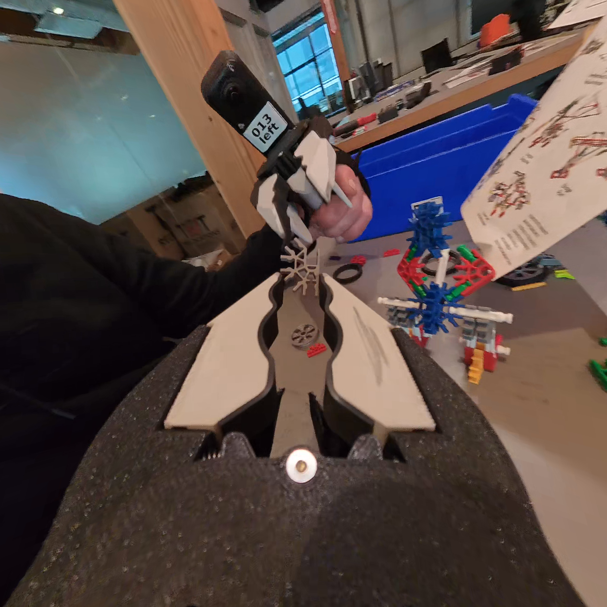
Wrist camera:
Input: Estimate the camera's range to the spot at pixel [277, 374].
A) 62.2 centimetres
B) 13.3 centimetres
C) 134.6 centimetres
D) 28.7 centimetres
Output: D
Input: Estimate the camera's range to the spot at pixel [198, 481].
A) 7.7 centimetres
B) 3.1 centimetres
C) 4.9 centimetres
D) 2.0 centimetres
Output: C
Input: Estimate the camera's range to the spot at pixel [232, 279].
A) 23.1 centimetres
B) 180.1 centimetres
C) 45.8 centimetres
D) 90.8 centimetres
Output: C
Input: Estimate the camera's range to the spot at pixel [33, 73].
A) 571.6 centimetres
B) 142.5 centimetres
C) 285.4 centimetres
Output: B
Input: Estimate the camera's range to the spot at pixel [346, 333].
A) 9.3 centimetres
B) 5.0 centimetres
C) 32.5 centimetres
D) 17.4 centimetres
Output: A
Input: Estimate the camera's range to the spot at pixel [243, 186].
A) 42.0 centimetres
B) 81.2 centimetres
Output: B
